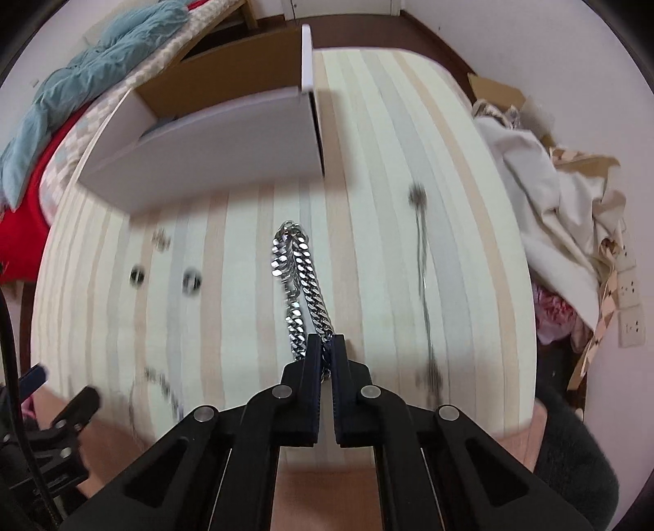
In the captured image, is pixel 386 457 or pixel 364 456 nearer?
pixel 386 457

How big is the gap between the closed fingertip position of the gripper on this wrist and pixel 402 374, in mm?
43

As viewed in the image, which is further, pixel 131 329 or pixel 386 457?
pixel 131 329

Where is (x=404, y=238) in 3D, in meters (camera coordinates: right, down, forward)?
(0.046, -0.023, 0.143)

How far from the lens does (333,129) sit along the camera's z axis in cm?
17.2

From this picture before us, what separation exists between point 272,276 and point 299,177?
0.069m

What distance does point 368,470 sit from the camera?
0.109 m

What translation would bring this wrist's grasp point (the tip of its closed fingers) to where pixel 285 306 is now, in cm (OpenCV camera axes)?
(-2.3, -2.0, 0.9)

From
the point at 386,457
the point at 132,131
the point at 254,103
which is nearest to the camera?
the point at 386,457

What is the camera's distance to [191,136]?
10.7 cm

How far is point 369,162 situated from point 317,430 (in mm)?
160

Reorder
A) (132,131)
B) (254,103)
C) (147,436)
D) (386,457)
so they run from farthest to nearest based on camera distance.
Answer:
1. (132,131)
2. (147,436)
3. (254,103)
4. (386,457)

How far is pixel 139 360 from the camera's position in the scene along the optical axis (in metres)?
0.137

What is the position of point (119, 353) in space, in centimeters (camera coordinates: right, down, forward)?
(-16.0, 5.9, 14.0)

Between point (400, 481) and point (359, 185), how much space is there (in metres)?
0.156

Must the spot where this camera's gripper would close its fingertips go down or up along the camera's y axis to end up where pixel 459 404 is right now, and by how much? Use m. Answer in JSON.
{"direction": "down", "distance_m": 0.035}

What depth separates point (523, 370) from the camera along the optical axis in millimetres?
113

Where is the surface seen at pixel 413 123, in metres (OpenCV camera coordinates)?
(0.072, -0.126, 0.168)

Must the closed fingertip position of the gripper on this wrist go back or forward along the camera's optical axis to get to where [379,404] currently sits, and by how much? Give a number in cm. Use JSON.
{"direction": "back", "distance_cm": 5.9}

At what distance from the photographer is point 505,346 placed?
119 millimetres

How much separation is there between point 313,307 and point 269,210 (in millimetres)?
69

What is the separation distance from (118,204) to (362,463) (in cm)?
25.2

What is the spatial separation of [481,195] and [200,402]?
0.759 ft

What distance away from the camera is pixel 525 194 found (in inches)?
15.76

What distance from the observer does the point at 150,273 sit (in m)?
0.154

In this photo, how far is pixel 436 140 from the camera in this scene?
0.531 ft

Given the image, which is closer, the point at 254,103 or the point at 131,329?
the point at 254,103
